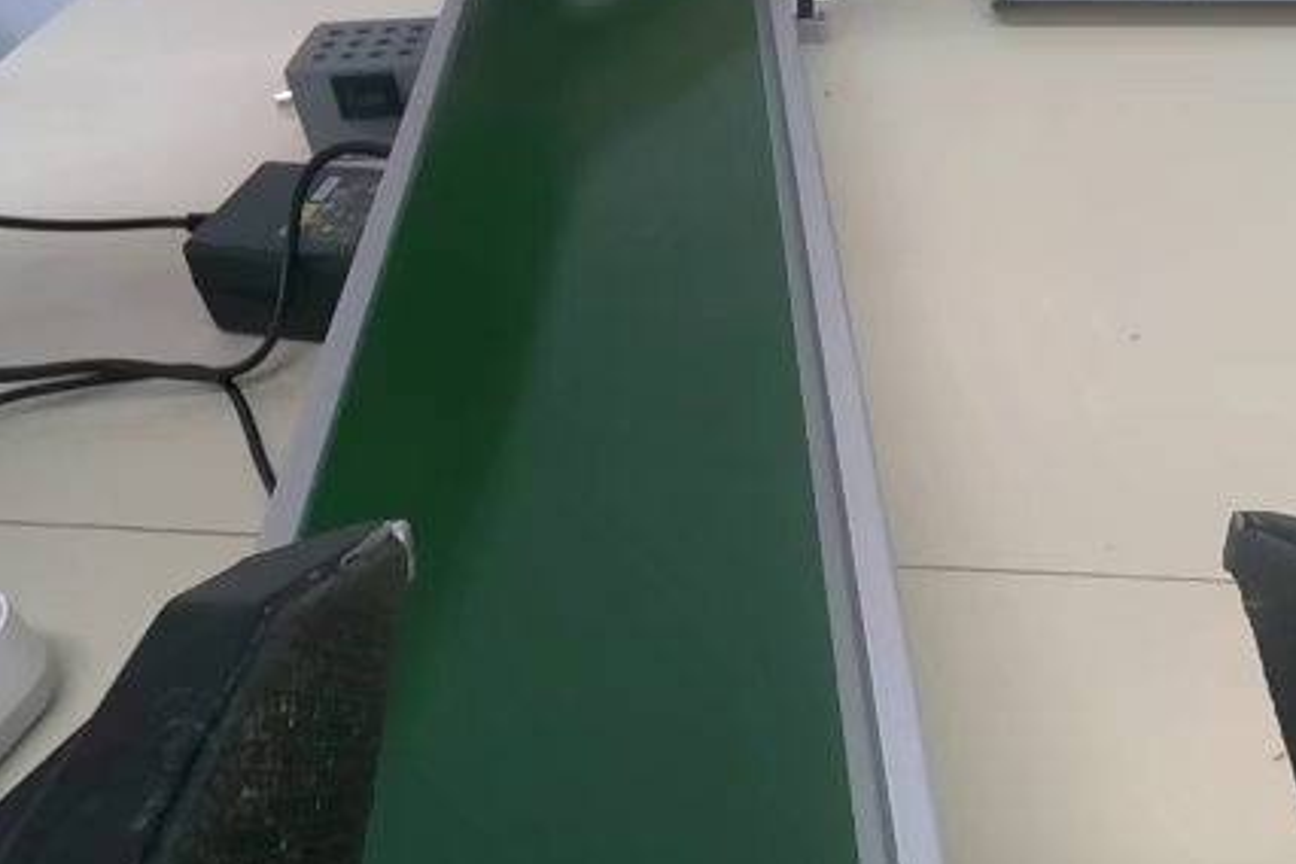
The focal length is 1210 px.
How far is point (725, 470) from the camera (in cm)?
20.2
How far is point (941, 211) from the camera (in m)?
0.384
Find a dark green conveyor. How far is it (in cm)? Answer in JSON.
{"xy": [682, 816], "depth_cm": 15.4}
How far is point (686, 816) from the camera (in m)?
0.154
